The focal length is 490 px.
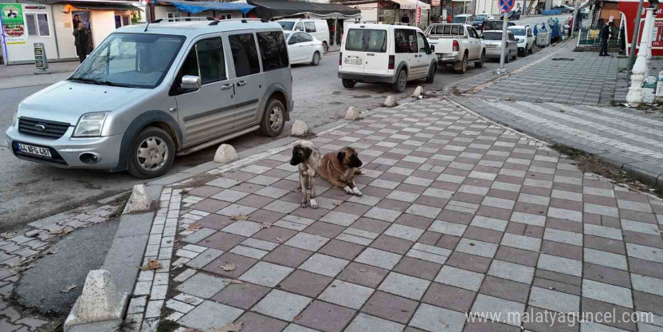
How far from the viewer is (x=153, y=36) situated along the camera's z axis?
7213 mm

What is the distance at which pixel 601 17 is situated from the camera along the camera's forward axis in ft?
117

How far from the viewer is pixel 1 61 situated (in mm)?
21415

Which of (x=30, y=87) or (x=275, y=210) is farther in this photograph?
(x=30, y=87)

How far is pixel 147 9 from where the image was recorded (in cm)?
2463

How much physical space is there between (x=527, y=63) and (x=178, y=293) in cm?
2274

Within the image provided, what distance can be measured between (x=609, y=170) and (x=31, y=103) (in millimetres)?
7908

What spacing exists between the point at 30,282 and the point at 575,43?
39819mm

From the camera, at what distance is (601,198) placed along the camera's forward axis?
5999 millimetres

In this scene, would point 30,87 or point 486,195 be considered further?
point 30,87

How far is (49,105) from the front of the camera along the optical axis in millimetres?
6225

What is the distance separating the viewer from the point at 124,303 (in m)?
3.61

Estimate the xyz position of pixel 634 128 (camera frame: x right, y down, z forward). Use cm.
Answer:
(598, -75, 979)

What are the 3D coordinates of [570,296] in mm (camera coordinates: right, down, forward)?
(1838, 1004, 3818)

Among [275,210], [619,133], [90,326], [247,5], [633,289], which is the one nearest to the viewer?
[90,326]

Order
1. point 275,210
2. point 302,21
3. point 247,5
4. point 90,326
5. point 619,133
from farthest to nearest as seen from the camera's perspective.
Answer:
1. point 247,5
2. point 302,21
3. point 619,133
4. point 275,210
5. point 90,326

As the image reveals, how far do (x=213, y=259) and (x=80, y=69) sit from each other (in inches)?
179

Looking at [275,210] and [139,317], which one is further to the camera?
[275,210]

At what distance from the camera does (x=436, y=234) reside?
16.1ft

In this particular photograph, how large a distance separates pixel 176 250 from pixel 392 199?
100.0 inches

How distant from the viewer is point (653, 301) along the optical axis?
12.4 feet

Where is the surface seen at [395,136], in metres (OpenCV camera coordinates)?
(1.16, -0.54, 8.97)

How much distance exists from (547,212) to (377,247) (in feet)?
7.17
